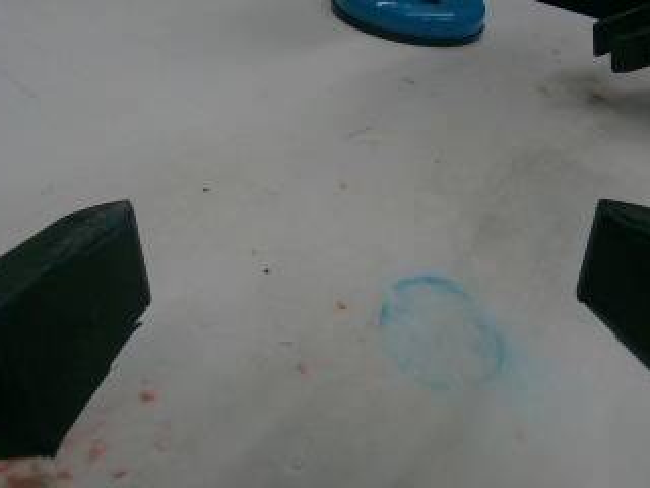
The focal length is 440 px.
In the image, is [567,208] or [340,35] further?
[340,35]

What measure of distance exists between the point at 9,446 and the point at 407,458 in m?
0.098

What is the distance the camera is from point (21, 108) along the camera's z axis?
23.1 centimetres

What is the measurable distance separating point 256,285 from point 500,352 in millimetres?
91

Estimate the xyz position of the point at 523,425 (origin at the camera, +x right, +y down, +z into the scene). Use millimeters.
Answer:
(62, 57, 135)

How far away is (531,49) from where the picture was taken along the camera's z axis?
15.31 inches

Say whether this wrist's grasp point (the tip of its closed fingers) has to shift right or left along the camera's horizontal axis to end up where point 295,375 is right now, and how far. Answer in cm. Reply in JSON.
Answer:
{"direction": "left", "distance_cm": 1.8}

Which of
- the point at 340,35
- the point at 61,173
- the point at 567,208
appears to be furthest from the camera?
the point at 340,35

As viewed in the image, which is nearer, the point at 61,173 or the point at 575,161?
the point at 61,173

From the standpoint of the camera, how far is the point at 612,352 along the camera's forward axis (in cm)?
15.9

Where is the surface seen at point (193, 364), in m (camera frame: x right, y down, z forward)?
(-0.041, 0.038, 0.139)

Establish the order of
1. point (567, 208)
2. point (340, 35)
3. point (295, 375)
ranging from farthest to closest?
point (340, 35), point (567, 208), point (295, 375)

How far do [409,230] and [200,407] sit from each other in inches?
4.43

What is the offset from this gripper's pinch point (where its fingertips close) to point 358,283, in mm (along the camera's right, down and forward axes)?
(4, 20, 63)

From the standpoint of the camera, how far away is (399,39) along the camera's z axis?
1.200 ft

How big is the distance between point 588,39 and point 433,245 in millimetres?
386

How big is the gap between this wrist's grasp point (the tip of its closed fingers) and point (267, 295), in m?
0.066

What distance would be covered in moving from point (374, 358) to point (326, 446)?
0.034 m

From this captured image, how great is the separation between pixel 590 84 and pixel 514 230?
0.228 metres

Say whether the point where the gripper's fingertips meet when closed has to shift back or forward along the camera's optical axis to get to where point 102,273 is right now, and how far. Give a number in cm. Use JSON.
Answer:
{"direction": "back", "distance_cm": 3.4}

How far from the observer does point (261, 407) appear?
0.431ft

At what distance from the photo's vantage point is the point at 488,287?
0.176 m

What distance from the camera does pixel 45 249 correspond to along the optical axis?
6.7cm

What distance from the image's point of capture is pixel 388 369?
0.145 m

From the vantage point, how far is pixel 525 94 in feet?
1.043

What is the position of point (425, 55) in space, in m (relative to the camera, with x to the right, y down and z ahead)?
(0.081, -0.150, 0.349)

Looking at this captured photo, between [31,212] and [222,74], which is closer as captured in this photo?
[31,212]
